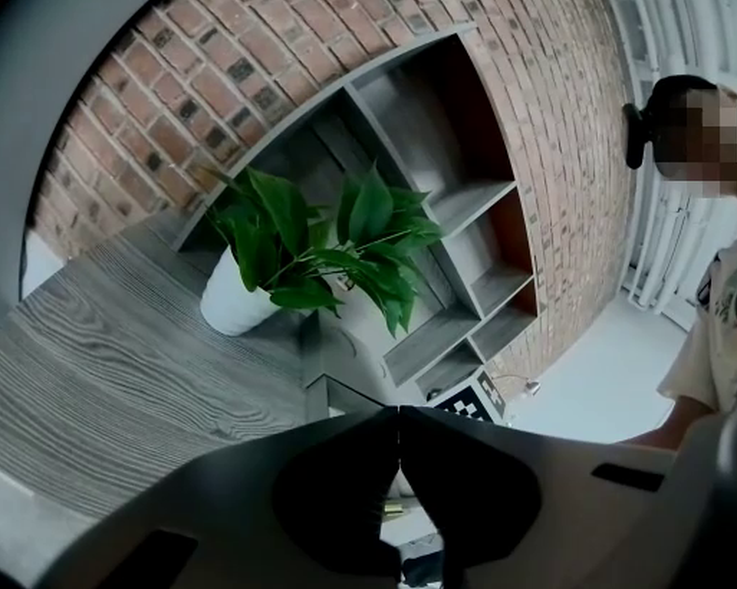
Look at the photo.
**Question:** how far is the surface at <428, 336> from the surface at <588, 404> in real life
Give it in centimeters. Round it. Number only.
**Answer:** 183

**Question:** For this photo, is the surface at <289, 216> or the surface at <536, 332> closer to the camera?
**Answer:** surface at <289, 216>

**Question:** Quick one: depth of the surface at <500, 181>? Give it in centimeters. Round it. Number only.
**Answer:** 39

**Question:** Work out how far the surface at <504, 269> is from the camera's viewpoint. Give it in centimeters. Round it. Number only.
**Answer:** 61

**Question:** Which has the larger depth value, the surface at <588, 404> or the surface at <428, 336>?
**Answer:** surface at <588, 404>

